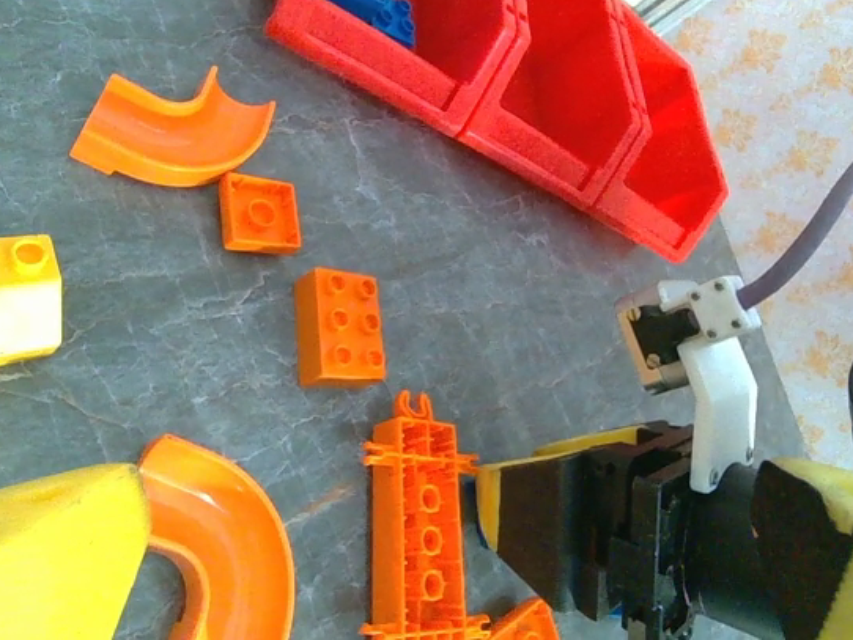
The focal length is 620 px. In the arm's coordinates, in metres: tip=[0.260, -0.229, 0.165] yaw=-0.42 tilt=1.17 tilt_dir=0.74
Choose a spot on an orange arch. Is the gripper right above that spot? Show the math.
Orange arch: pixel (219, 540)
Where the gripper would land: (112, 567)
Gap right in the picture ≈ 0.028 m
Gap up in the picture ≈ 0.009 m
Picture right, in the arm's axes = (cos(yaw), sin(yaw)) = (cos(-0.42), sin(-0.42)) = (0.913, -0.408)
Picture up, in the arm's axes = (-sin(yaw), cos(yaw)) = (0.408, 0.913)
Move = gap right × picture right + gap up × picture up = 0.028 × (0.913, -0.408) + 0.009 × (0.408, 0.913) = (0.029, -0.003) m
New position = tip + move = (0.260, -0.229) + (0.029, -0.003) = (0.289, -0.232) m
Length of the move = √(0.029² + (-0.003)²) = 0.029 m
Lined up (within 0.02 m)? 0.029 ≥ 0.02, so no
